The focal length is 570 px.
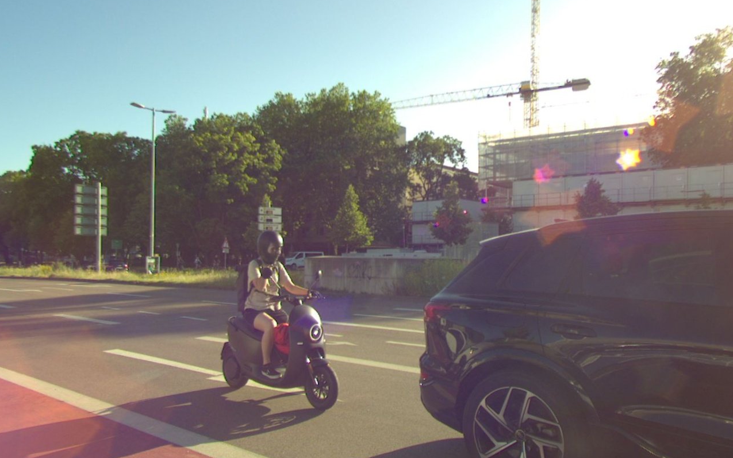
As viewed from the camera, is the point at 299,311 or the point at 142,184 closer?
the point at 299,311

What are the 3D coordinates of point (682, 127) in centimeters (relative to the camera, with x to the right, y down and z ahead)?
(3036, -942, 5494)

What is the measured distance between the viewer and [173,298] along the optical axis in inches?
732

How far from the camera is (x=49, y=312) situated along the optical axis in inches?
592

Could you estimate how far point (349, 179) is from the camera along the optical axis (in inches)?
3108

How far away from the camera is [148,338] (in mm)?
10046

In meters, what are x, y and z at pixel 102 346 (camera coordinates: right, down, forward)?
(-4.26, 1.85, 9.26)

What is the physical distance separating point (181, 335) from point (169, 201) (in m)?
53.3

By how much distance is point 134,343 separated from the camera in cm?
952

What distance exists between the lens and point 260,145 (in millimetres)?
72487

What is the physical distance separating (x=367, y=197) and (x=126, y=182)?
32.7m

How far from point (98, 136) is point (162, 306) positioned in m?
69.0

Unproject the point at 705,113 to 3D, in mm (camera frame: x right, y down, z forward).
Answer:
(30229, -10009, 51001)

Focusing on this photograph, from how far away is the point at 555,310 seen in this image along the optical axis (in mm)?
3125

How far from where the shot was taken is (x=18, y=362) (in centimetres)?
797

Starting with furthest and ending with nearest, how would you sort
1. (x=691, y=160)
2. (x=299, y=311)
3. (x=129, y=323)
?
(x=691, y=160), (x=129, y=323), (x=299, y=311)

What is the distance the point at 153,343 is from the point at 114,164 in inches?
2945

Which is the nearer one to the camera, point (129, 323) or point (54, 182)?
point (129, 323)

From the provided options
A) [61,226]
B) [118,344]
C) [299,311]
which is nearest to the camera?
[299,311]

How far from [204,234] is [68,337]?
167 ft

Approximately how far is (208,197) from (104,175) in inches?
824

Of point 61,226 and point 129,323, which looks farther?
point 61,226

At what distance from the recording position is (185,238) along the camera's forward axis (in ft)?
226
